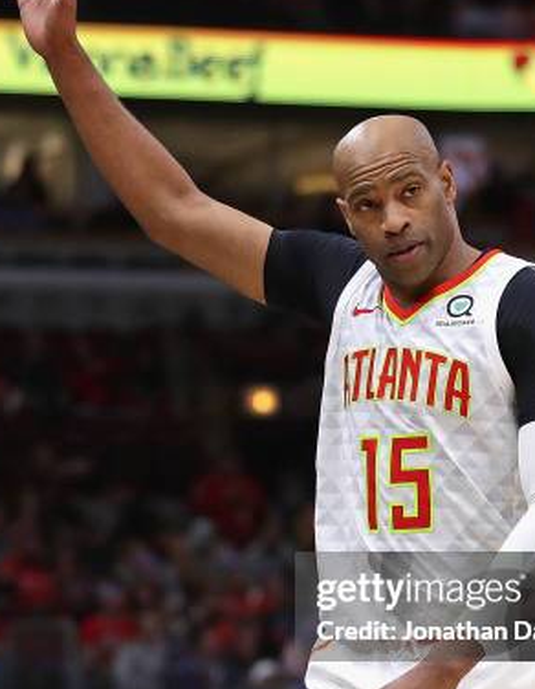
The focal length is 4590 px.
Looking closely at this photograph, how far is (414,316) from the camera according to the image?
8710 millimetres

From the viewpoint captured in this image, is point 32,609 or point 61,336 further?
point 61,336

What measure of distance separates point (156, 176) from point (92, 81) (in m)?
0.23

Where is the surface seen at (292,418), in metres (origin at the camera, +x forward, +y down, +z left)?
(49.46, 0.80, -0.27)

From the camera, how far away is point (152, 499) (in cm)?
4256

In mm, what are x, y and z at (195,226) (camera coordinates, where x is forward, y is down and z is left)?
(9156, -235, 144)

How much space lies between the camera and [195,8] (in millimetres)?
46980

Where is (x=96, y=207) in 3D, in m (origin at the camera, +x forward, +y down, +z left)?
(51.09, -1.52, 1.90)

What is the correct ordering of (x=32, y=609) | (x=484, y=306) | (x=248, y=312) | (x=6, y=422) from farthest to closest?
(x=248, y=312) > (x=6, y=422) > (x=32, y=609) > (x=484, y=306)

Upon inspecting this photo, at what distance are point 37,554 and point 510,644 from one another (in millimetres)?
28362

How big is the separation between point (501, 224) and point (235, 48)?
17.8ft

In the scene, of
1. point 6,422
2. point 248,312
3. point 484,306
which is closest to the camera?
point 484,306

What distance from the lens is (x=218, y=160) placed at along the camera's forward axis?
54.6 m

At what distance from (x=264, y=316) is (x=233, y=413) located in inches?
69.0

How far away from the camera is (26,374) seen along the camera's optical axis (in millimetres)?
44906

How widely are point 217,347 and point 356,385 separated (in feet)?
134

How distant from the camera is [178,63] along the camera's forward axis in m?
47.0

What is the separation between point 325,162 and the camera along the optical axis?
55.0m

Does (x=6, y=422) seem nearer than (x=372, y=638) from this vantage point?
No

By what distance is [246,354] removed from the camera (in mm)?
49605

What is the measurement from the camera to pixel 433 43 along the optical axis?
48510mm

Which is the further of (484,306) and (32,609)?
(32,609)

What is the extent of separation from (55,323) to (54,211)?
1334 millimetres
